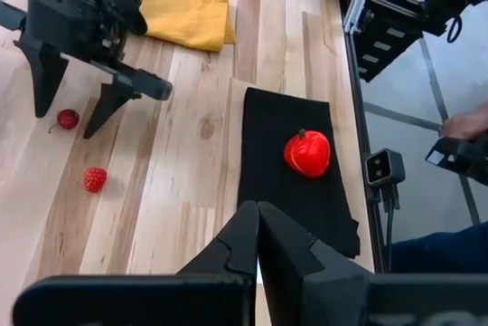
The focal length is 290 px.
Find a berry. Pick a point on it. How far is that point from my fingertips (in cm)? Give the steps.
Where the fingertips would meet: pixel (262, 217), depth: about 11.0 cm
Berry: pixel (95, 173), depth: about 31.3 cm
Ahead = object depth - fingertip depth = 31.3 - 11.0 = 20.3 cm
Right of the fingertips: about -16.0 cm
Down from the fingertips: about -1.1 cm
Total distance = sqrt(ahead^2 + right^2 + down^2) = sqrt(20.3^2 + (-16.0)^2 + (-1.1)^2) = 25.9 cm
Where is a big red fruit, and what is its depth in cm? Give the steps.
Pixel: (306, 152)
Edge pixels: (303, 174), (311, 130)
Apparent size = sqrt((311 - 303)^2 + (174 - 130)^2) = 45 px
Real size: about 5.8 cm
Distance = focal length * real size / apparent size = 290 * 5.8 / 45 = 37.4 cm
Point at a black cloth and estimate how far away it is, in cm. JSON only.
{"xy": [310, 199], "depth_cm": 38.4}
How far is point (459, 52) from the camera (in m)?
2.612
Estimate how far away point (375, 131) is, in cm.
182.0
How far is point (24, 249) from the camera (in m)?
0.281
